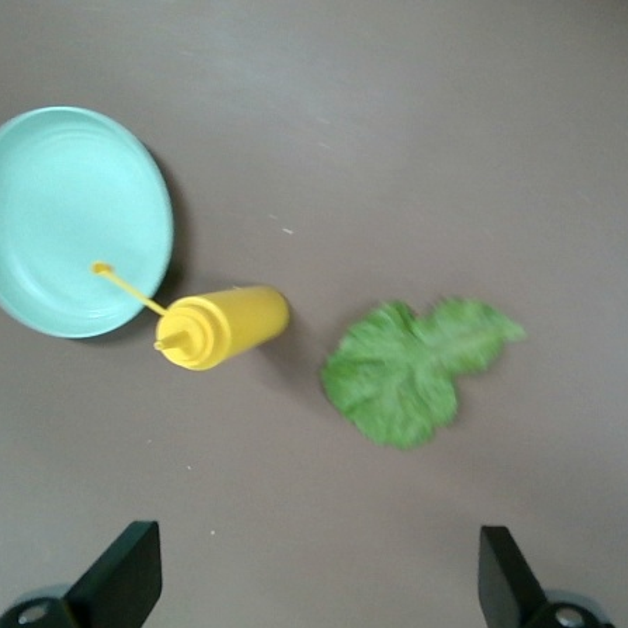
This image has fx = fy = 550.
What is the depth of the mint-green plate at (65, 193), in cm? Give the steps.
Physical size ≈ 19.8 cm
Edge pixels: (67, 107), (67, 336)
Apparent size = 336 − 107 = 229 px
Depth = focal length × physical size / apparent size = 550 × 19.8 / 229 = 47.6 cm
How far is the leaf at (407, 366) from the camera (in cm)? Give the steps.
Physical size ≈ 14.2 cm
Edge pixels: (357, 426), (463, 301)
Apparent size = √((463 − 357)² + (426 − 301)²) = 164 px
Depth = focal length × physical size / apparent size = 550 × 14.2 / 164 = 47.6 cm
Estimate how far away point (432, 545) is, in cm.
48.7
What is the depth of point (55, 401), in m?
0.530
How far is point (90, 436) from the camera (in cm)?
52.9
